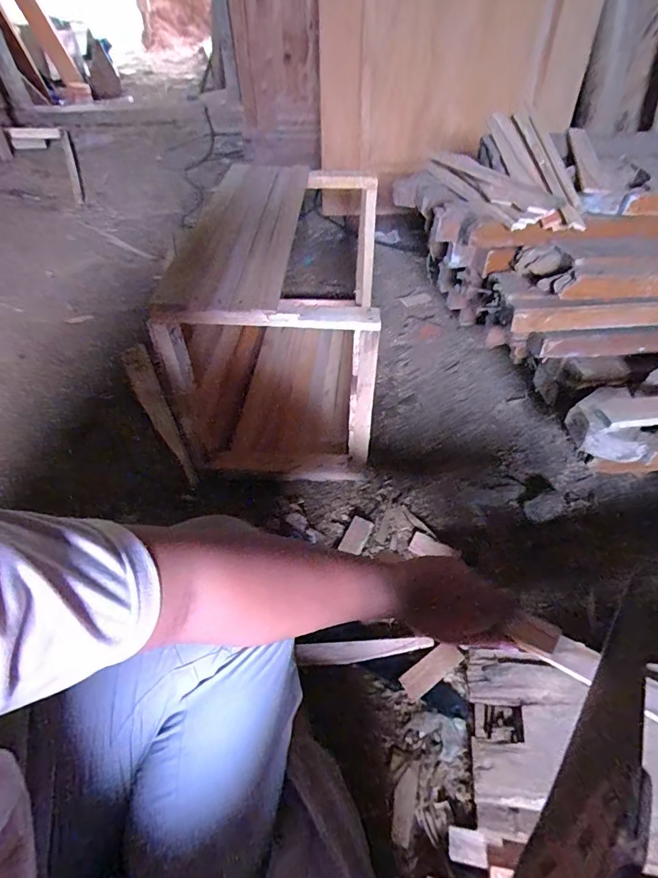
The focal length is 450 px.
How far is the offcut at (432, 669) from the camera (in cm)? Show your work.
Opposite edges: (405, 692), (458, 648)
True size ≈ 9.3 cm
Size in pixels = √((458 − 405)² + (692 − 648)²) = 69 px
Depth = focal length × true size / size in pixels = 450 × 9.3 / 69 = 60.7 cm
